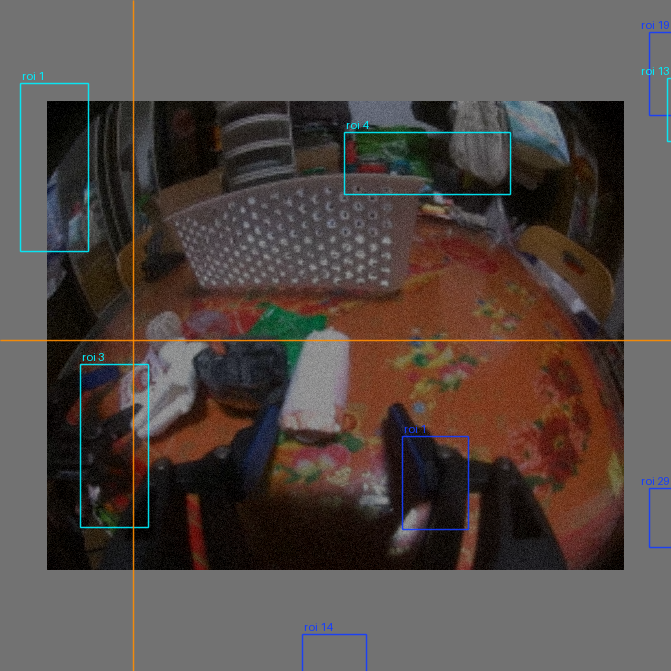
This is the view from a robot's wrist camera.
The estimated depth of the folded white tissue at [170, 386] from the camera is 11.0 cm.
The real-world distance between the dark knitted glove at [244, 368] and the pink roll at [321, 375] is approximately 4.3 cm.
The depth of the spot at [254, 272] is 22.0 cm.
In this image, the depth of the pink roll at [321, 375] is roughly 12.2 cm.
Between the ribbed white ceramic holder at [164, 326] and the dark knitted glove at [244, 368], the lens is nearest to the dark knitted glove.
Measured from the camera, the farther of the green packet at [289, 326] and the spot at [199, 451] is the green packet at [289, 326].
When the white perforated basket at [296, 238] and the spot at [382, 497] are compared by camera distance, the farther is the white perforated basket at [296, 238].
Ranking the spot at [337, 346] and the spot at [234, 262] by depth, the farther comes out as the spot at [234, 262].
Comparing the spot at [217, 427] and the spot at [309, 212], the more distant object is the spot at [309, 212].
